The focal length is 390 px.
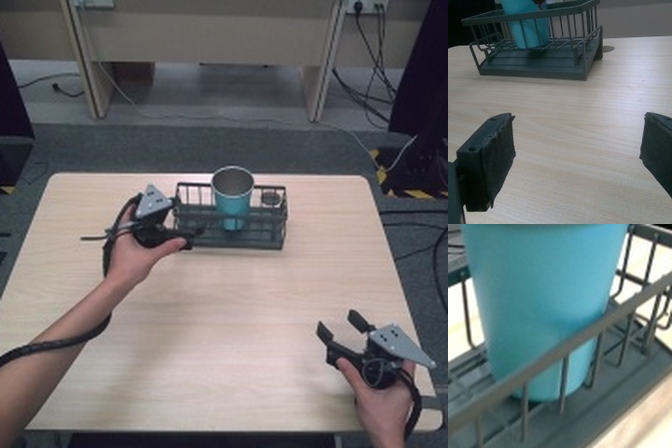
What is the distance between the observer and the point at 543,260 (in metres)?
0.16

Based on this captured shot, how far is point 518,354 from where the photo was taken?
198mm

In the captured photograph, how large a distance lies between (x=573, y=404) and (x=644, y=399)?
0.205ft

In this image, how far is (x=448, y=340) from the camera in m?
0.33

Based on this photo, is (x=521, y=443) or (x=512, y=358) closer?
(x=512, y=358)

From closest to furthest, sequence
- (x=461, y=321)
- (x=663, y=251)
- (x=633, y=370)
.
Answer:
(x=633, y=370)
(x=461, y=321)
(x=663, y=251)

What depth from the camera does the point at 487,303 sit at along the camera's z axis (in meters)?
0.19

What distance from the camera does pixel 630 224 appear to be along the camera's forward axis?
0.28m

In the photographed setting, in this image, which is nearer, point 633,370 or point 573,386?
point 573,386

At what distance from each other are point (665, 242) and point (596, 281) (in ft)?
0.40

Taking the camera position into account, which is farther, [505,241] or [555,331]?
[555,331]

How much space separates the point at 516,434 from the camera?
23.1 cm

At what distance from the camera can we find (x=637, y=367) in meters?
0.29

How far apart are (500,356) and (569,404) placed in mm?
70

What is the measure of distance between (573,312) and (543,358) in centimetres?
2.7

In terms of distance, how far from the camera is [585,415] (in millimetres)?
254

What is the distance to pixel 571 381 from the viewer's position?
0.706ft

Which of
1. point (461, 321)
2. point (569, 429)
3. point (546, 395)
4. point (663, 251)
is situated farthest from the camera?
point (663, 251)

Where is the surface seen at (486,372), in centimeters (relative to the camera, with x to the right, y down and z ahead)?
(-4.9, 2.4, 25.1)

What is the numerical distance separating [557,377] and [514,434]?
0.161 ft

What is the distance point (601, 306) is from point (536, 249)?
5.3 cm

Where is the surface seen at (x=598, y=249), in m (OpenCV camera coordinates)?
(0.015, -0.035, 0.160)

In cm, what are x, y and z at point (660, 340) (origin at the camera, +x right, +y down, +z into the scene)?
(7.7, 0.3, 31.7)
